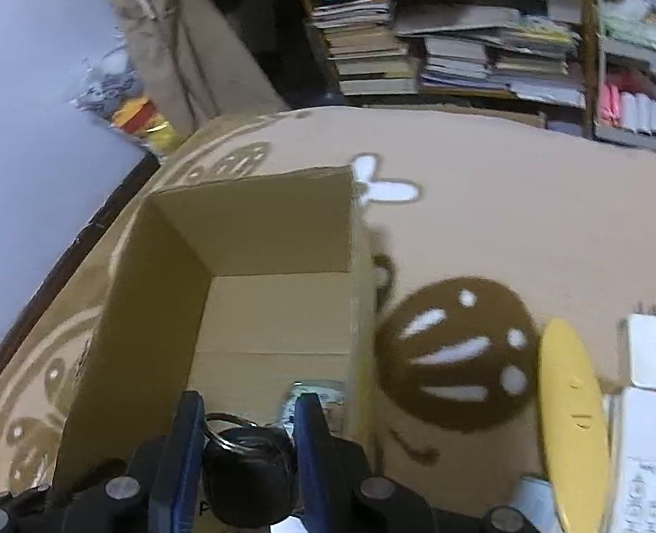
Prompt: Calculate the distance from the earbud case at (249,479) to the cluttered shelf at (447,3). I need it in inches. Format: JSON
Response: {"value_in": 42.3}

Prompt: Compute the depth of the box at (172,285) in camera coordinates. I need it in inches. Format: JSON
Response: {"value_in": 11.6}

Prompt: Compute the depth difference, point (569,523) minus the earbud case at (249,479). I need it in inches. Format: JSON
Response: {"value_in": 2.8}

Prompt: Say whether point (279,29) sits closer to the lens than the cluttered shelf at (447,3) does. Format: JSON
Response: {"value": false}

